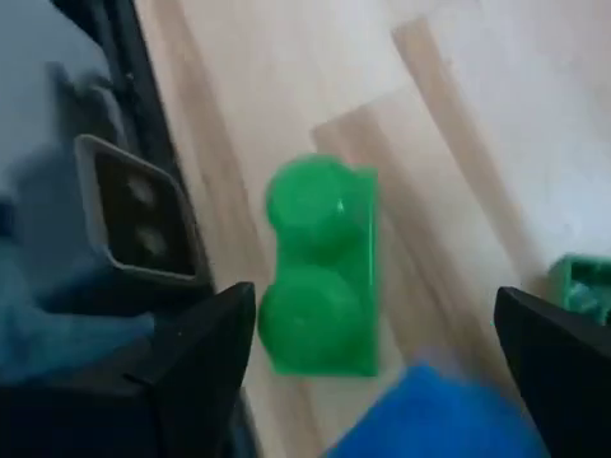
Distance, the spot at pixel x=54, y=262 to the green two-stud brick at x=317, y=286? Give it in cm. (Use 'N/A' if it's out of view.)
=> Somewhere around 6.6 cm.
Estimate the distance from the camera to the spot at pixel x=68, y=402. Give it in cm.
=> The spot at pixel x=68, y=402 sits about 4.5 cm away.
